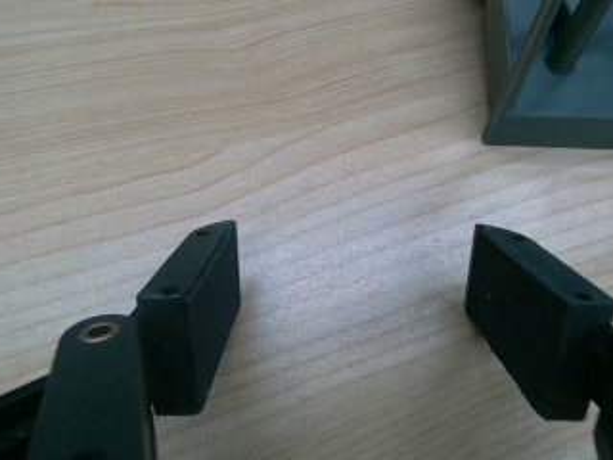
From this vantage point, how far off is the rack at [598, 94], in millimeters? Roughly is fine.
124 mm.
Estimate depth: the spot at [401, 66]. [millimeters] Roughly is fine.
153 mm.
For this image, determine the depth of the spot at [483, 307]. [millimeters] Roughly is fine.
86 mm.
How far into the scene is the spot at [449, 311], counting from the camera, in millimeters? Roughly is fine.
107 mm.
The rack at [598, 94] and the spot at [575, 108]: distance, in millimeters? Roughly is fine.
9 mm.
I'm wondering how far the spot at [435, 77] is from the spot at [604, 35]. [millimeters] Roughly is fine.
52 mm.
So how far away from us is the spot at [435, 77] in this picture, in millimeters? Roughly is fine.
150 mm.
